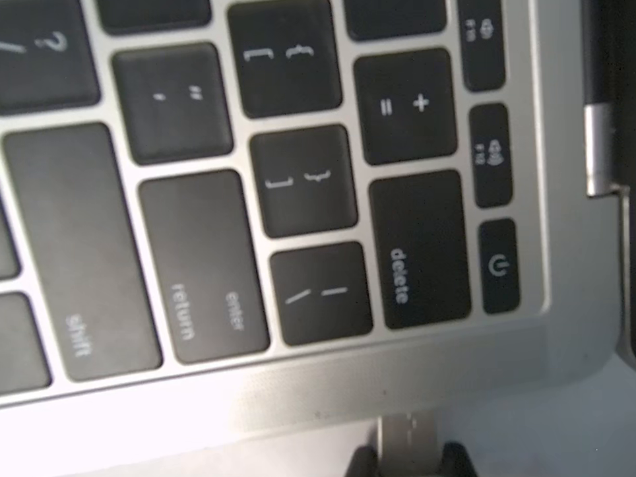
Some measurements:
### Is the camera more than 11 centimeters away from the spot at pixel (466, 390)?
No.

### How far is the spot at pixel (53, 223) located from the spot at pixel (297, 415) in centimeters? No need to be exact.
5 centimeters.

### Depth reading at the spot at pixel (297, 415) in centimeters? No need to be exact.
8 centimeters.

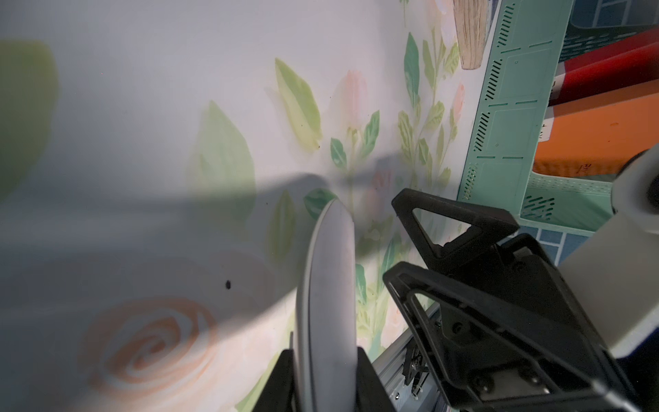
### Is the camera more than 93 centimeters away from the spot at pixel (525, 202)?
No.

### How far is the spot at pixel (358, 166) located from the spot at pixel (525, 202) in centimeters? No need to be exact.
54 centimeters.

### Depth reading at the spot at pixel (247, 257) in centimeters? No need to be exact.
11 centimeters.

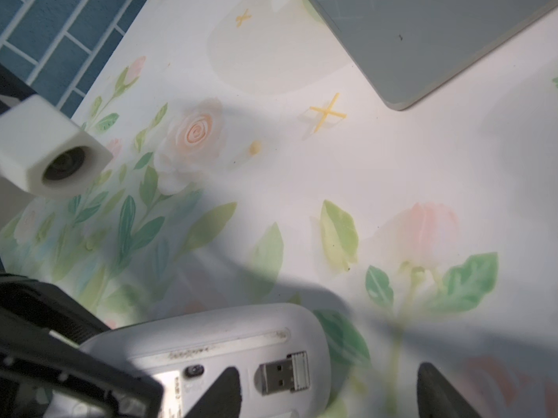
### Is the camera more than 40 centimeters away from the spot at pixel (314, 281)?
No.

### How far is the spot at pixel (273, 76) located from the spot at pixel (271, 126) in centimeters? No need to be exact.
5 centimeters.

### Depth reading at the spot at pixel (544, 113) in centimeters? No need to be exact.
12 centimeters.

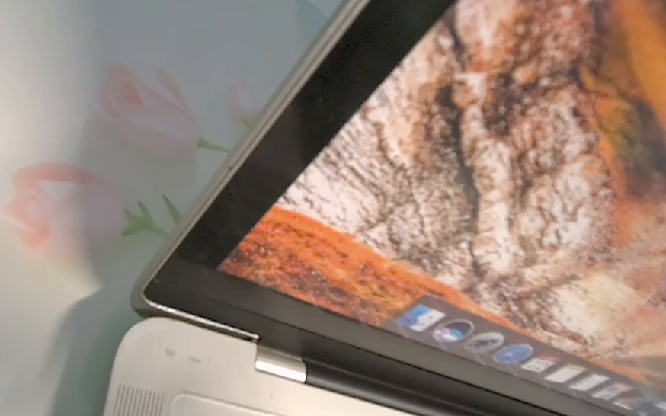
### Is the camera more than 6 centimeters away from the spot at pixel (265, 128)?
Yes.

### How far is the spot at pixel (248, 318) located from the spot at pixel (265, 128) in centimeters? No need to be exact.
4 centimeters.

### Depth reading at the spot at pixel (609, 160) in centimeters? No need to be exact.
9 centimeters.

